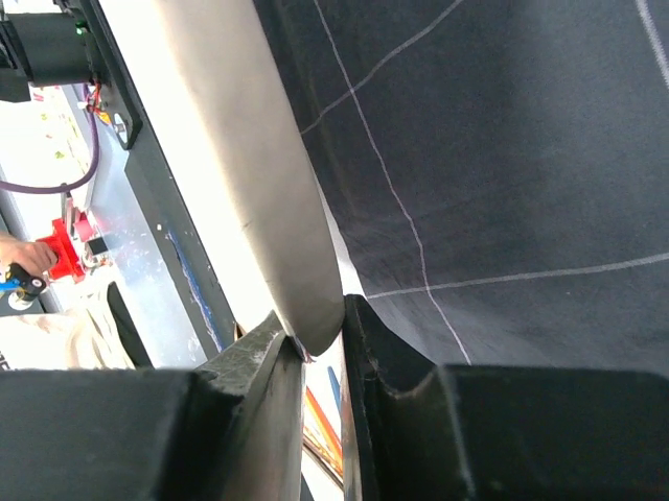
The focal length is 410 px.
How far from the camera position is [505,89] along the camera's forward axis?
0.121 m

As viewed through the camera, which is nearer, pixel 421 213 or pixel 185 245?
pixel 421 213

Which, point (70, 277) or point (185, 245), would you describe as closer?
point (185, 245)

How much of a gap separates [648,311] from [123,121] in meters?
0.431

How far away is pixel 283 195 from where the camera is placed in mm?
89

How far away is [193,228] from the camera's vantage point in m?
0.381

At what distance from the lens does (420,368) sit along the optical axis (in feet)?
0.248

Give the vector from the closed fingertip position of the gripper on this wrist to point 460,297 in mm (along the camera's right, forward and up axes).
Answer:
(53, 13, -1)

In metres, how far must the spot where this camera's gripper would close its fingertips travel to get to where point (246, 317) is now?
0.223

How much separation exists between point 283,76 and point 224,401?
7.55 inches

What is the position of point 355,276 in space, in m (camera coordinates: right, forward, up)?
(0.012, 0.210, -0.015)

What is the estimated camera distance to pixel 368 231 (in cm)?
19.1

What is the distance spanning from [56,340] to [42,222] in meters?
0.296

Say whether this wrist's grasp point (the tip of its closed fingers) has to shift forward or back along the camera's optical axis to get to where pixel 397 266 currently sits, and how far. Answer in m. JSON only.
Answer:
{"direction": "forward", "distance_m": 0.035}

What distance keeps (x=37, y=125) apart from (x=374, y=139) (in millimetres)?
853

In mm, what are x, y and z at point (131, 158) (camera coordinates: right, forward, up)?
(-221, 449, 98)

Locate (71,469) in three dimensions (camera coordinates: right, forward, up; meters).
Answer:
(-0.018, 0.028, -0.015)

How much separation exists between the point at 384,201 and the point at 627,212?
90mm

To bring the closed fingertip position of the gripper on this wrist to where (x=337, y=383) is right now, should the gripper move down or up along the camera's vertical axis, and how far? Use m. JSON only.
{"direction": "down", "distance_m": 0.071}

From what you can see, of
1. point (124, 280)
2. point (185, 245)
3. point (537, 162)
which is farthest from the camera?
point (124, 280)

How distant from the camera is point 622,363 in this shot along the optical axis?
0.404 ft

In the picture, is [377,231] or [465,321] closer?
[465,321]

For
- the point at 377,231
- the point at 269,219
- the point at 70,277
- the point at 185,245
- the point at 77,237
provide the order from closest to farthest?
the point at 269,219 → the point at 377,231 → the point at 185,245 → the point at 77,237 → the point at 70,277

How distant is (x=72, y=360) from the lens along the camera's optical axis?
3.313 ft

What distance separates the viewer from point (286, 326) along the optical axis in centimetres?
9.8

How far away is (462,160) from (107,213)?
66.4 cm

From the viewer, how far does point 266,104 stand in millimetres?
82
